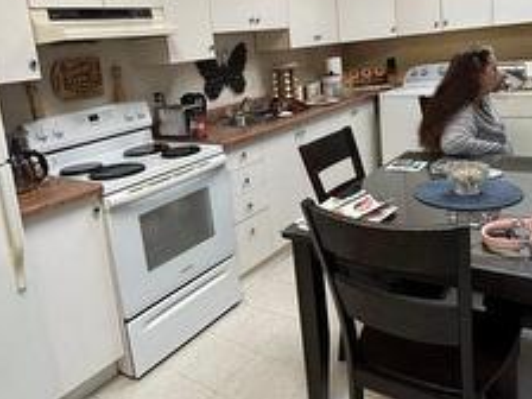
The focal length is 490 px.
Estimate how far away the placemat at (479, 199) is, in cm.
175.9
